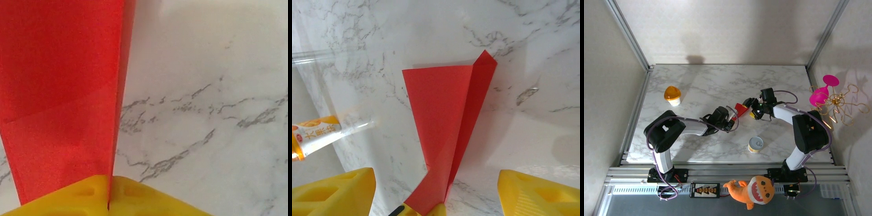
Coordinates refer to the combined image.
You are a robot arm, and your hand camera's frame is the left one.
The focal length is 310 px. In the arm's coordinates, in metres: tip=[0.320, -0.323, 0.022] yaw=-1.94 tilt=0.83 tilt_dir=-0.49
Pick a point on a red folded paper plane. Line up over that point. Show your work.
Red folded paper plane: at (52, 27)
Where the gripper would land: (104, 193)
Error right in the image ≈ -0.022 m
Error up in the image ≈ 0.059 m
Image right, in the arm's axes = (cos(yaw), sin(yaw)) = (cos(-1.94), sin(-1.94)) = (-0.361, -0.933)
Image up, in the arm's axes = (-sin(yaw), cos(yaw)) = (0.933, -0.361)
Move = error right · image right + error up · image up = -0.022 · (-0.361, -0.933) + 0.059 · (0.933, -0.361) = (0.063, -0.001) m
Target = tip + move = (0.320, -0.323) + (0.063, -0.001) = (0.383, -0.324) m
Length of the move = √(0.063² + (-0.001)²) = 0.063 m
Lined up before the move (within 0.02 m)? 0.063 ≥ 0.02, so no
